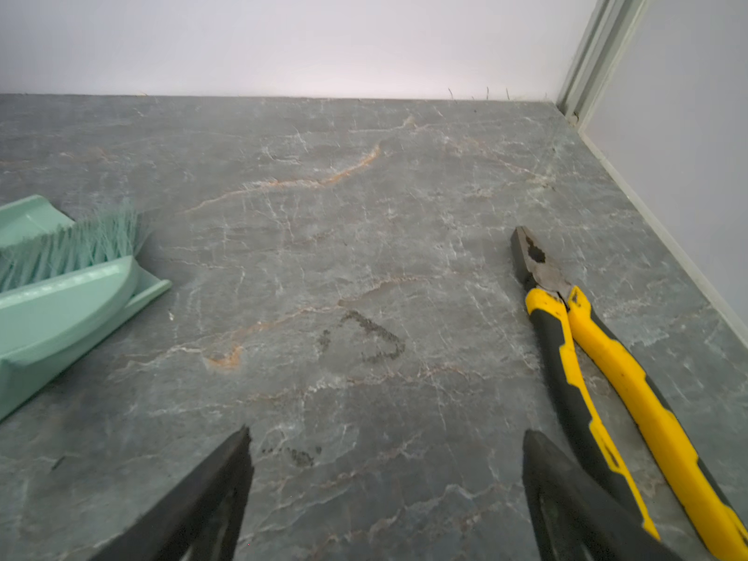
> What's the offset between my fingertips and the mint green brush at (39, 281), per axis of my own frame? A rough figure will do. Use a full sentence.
Reaching the mint green brush at (39, 281) means the fingers travel 194 mm to the left, 2 mm up and 97 mm forward.
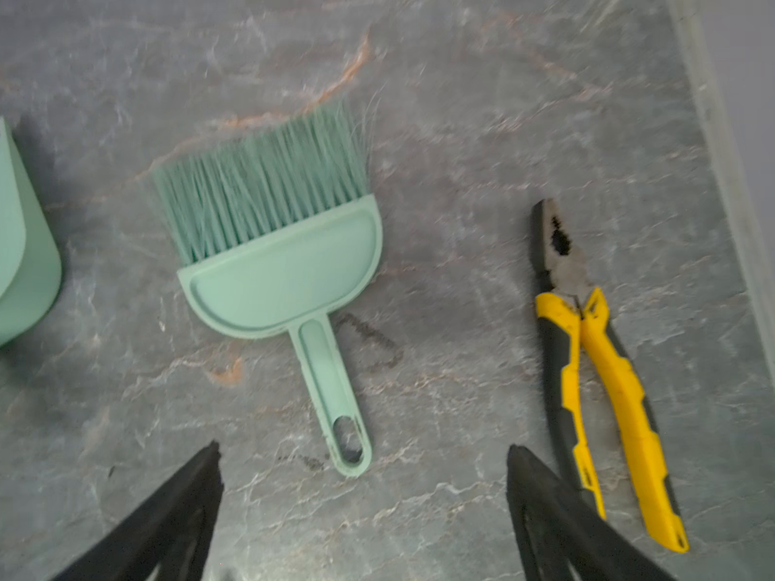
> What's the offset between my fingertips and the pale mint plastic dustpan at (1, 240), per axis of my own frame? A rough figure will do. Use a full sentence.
Reaching the pale mint plastic dustpan at (1, 240) means the fingers travel 222 mm to the left, 17 mm up and 131 mm forward.
